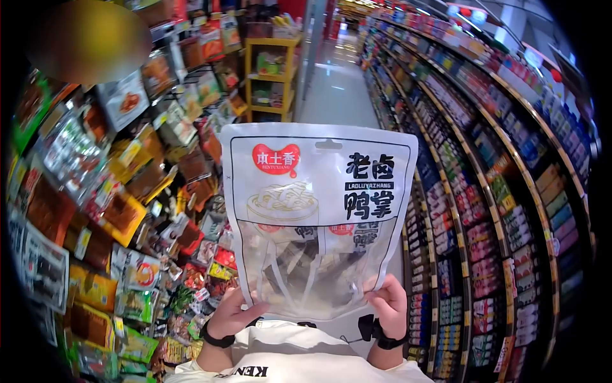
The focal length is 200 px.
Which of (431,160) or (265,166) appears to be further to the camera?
(431,160)

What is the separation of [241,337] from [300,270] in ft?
1.128

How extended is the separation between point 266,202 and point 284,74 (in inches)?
53.70

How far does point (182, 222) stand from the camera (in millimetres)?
879

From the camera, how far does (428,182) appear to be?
139.0cm

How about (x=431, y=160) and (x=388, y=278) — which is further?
(x=431, y=160)

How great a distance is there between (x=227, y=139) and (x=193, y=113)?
3.055 ft

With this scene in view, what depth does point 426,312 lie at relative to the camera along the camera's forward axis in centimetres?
95.9

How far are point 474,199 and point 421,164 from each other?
0.720 m

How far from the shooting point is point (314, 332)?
394 millimetres

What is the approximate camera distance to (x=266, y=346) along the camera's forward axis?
0.923ft

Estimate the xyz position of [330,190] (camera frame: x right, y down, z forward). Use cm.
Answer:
(2.3, 0.2, 17.8)

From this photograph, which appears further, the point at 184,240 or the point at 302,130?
the point at 184,240

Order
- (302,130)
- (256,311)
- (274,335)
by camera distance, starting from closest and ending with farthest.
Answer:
(302,130), (256,311), (274,335)

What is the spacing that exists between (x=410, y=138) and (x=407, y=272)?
62.25 inches

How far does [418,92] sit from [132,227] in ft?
7.999

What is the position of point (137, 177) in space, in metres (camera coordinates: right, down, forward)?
(-0.608, -0.036, 0.517)

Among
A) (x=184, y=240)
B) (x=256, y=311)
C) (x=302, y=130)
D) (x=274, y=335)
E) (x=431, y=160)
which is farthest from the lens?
(x=431, y=160)

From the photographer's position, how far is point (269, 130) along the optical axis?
6.36 inches

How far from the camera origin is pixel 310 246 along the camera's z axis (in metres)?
0.201

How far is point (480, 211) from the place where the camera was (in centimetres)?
78.0

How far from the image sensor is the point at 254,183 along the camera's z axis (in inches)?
6.68

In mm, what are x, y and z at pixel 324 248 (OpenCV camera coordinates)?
(19, 60, 187)
